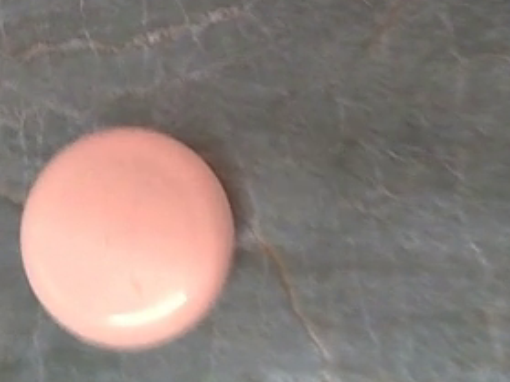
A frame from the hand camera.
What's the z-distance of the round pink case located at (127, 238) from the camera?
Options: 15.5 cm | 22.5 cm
15.5 cm
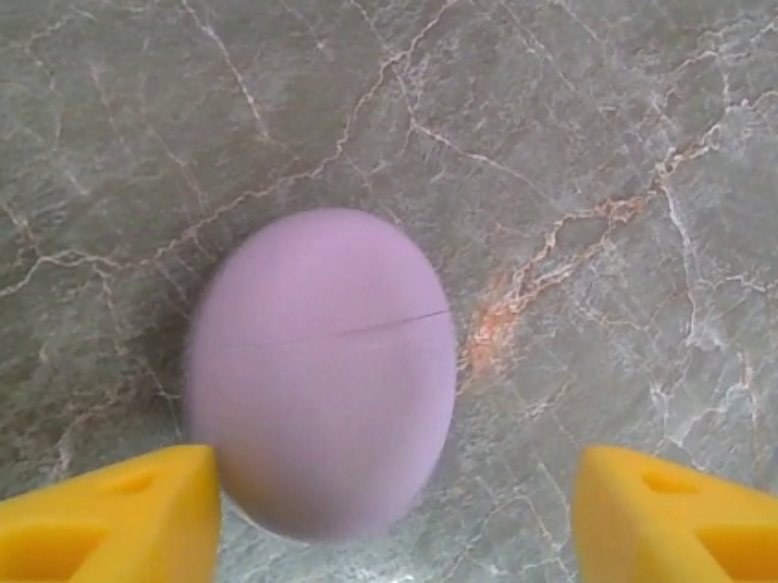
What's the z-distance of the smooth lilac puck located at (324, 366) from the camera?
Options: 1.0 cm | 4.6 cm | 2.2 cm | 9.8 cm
9.8 cm
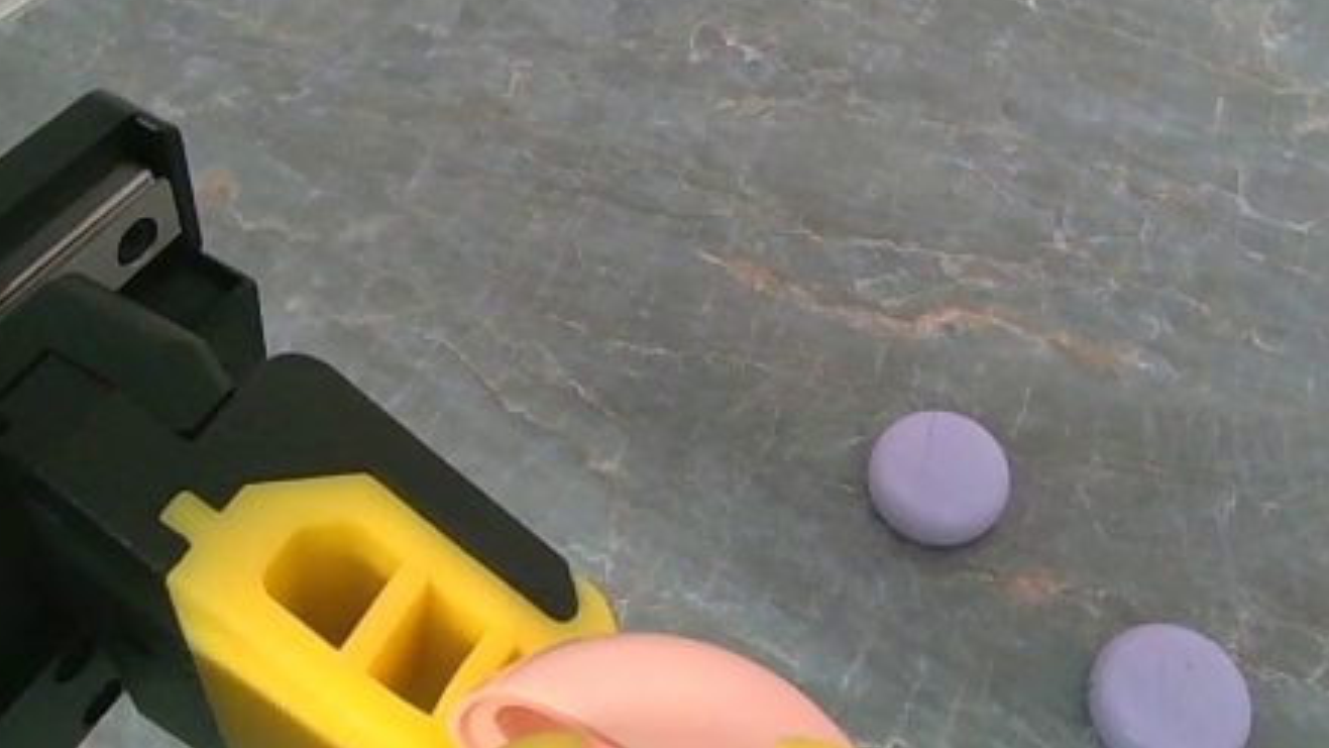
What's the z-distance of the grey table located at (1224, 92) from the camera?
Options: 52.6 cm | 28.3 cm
52.6 cm
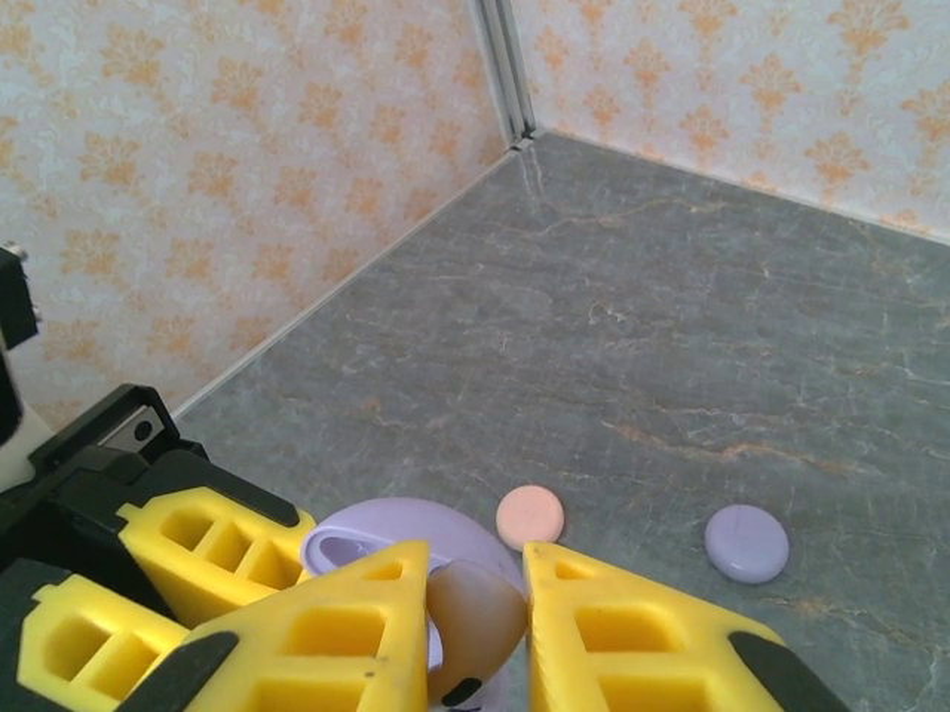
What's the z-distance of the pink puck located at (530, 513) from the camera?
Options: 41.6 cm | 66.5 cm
41.6 cm
